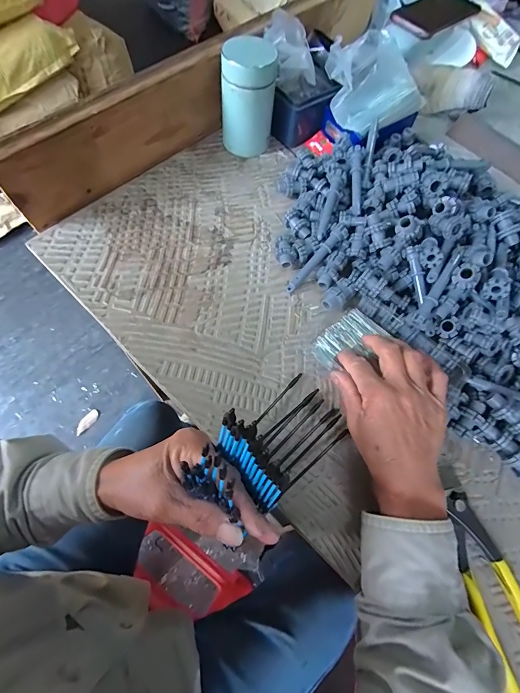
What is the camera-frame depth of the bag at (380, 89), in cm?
45.3
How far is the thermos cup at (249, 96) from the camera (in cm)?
45.4
